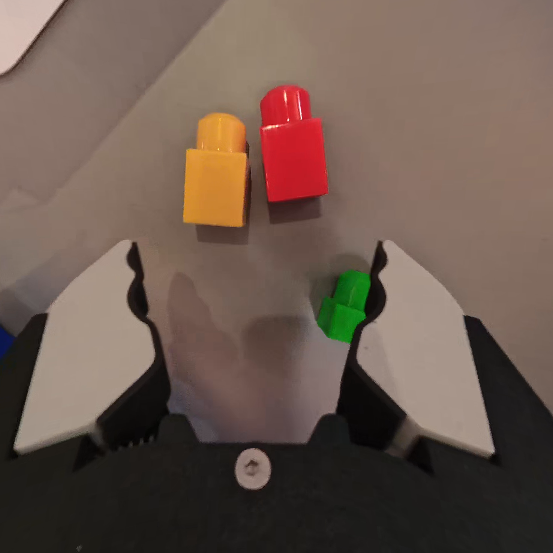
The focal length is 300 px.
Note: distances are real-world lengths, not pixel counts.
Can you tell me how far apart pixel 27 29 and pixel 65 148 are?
0.07 meters

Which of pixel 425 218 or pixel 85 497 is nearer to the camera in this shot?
pixel 85 497

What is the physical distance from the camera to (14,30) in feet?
0.51

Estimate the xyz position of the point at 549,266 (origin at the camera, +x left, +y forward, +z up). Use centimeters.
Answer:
(-16.7, 19.8, 0.8)

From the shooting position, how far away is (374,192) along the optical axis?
0.19 m

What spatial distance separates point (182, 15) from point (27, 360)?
7.66 inches

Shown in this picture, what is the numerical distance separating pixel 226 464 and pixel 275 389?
0.17 meters

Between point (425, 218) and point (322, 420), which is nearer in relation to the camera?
point (322, 420)

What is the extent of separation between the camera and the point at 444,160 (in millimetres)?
183

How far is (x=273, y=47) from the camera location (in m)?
0.17

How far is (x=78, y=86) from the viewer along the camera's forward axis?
167 millimetres

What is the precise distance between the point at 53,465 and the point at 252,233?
152 mm

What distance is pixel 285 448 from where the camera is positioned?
54 mm

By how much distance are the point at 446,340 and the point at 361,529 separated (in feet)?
0.17

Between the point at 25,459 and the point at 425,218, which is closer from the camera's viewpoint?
the point at 25,459

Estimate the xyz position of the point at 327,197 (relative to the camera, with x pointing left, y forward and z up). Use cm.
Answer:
(-3.0, 18.6, 5.0)

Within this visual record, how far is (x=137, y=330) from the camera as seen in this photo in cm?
7.8

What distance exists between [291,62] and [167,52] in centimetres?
7.4

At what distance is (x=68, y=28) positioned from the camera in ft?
0.53

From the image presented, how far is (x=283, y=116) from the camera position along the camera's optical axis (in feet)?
0.49

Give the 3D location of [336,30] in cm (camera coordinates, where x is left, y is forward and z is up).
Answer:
(-3.4, 16.6, 14.2)
